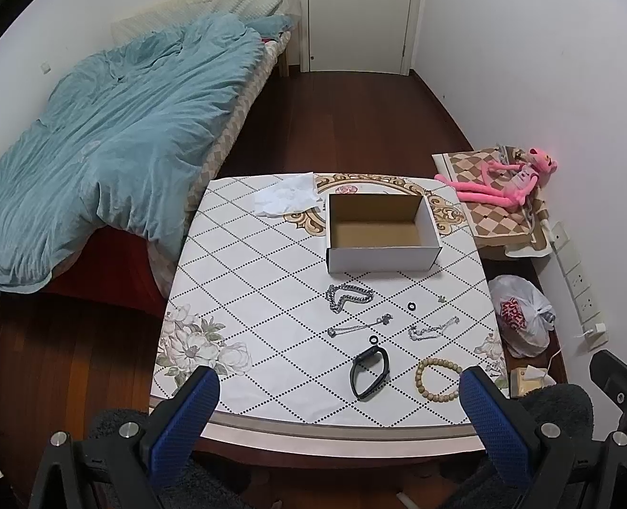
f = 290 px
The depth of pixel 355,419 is 0.352 metres.
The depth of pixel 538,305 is 0.710 metres.
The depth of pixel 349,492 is 0.591 metres.
